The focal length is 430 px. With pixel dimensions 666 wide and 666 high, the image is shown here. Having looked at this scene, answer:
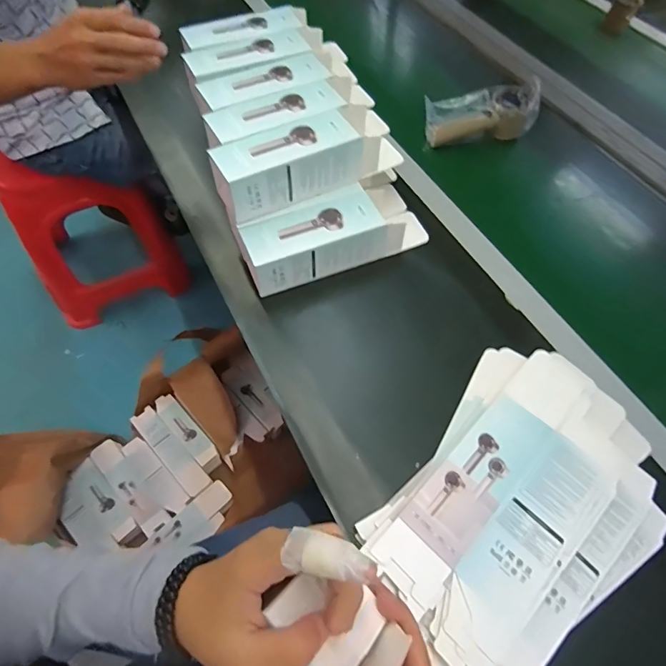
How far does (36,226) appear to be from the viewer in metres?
1.07

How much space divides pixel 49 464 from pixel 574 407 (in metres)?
1.09

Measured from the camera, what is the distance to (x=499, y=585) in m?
0.34

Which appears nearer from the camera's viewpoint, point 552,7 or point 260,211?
point 260,211

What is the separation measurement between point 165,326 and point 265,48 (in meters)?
1.01

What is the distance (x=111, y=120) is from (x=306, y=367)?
0.81m

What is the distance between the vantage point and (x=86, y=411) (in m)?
1.38

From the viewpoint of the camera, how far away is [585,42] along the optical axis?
967mm

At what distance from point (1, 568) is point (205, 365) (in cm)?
86.2

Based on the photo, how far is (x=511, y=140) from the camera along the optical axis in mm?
677

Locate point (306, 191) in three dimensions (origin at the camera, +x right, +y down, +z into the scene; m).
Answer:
(-0.032, -0.166, 0.501)

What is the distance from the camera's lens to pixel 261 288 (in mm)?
498

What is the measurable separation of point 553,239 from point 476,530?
0.50 m

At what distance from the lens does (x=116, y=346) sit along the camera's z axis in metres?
1.37

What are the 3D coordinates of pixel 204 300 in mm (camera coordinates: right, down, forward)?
(-421, -106, 1388)

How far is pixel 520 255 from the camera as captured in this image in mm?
709

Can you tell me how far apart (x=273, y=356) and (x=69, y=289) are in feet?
3.44

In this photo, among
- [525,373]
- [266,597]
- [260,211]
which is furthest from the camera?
[260,211]

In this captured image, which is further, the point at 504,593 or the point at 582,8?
the point at 582,8

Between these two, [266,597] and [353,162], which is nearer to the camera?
[266,597]

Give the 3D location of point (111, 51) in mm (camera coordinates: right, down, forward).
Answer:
(-248, -314, 475)

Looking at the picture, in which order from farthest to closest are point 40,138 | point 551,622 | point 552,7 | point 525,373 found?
point 552,7 > point 40,138 > point 525,373 > point 551,622

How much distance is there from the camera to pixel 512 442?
396mm
